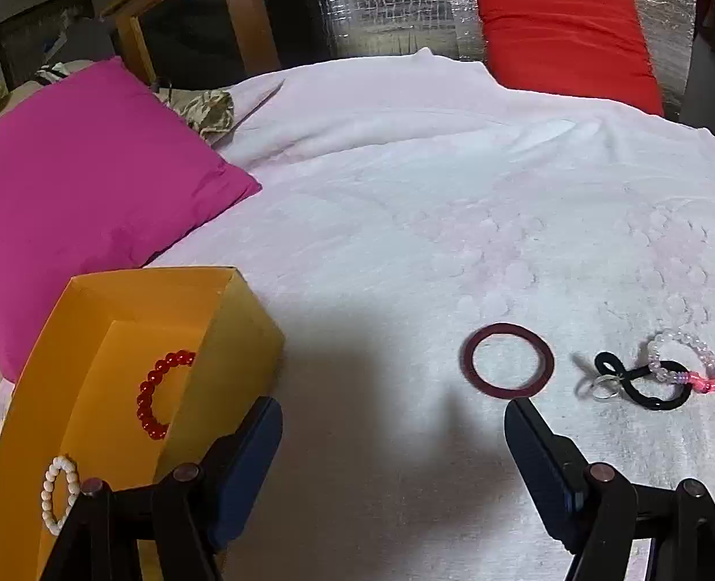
Tell me the distance between the camera and the red cushion at column 562, row 36.
49.2 centimeters.
So which is further, the point at column 211, row 169 or the white bedspread at column 448, row 202?
Probably the point at column 211, row 169.
I'd like the distance from the camera to the point at column 311, row 390.
18.8 centimeters or so.
Camera-wise, the point at column 109, row 139 or the point at column 119, row 301, which is closer?
The point at column 119, row 301, by the look of it.
Given 60 centimeters, is the point at column 131, row 132 nearer the camera than that?
Yes.
I want the one farther from the camera, the point at column 509, row 273 or the point at column 98, row 318.
I'd go with the point at column 98, row 318.
